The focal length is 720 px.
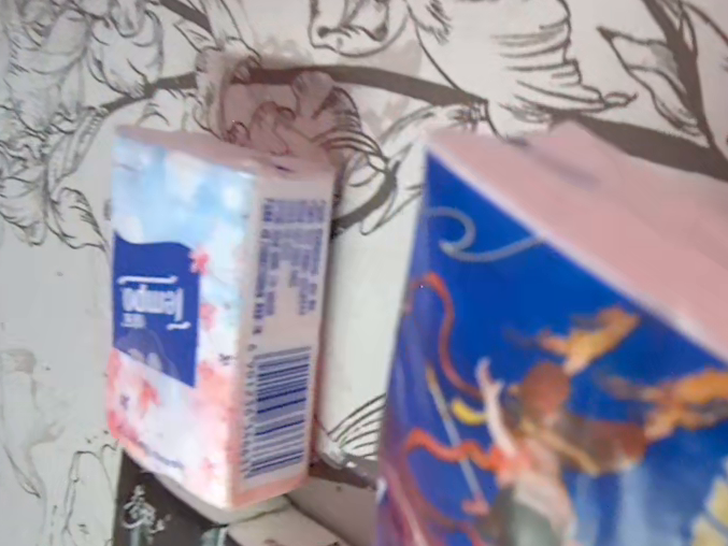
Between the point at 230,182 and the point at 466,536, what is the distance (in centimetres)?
11.1

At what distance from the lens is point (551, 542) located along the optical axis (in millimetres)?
65

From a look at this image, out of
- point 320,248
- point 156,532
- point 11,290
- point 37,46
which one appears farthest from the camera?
point 11,290

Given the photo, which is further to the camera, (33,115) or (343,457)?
(33,115)

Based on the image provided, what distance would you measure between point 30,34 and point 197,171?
0.142 m

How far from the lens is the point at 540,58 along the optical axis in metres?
0.143

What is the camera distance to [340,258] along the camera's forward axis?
0.623ft

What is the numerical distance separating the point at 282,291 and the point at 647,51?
96 millimetres

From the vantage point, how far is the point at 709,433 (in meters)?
0.053

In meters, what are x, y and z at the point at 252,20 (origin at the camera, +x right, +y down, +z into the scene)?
(-0.024, -0.059, 0.208)

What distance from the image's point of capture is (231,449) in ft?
0.594

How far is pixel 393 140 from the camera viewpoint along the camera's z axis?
0.174m

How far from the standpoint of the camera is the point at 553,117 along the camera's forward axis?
14.2 cm

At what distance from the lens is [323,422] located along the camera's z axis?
199 millimetres

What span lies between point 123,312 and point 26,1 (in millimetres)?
135

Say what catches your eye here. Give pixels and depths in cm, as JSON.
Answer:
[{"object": "blue picture packet", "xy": [624, 457], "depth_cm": 5.9}]

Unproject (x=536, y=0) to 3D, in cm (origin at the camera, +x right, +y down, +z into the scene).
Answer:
(3.4, -5.0, 14.3)
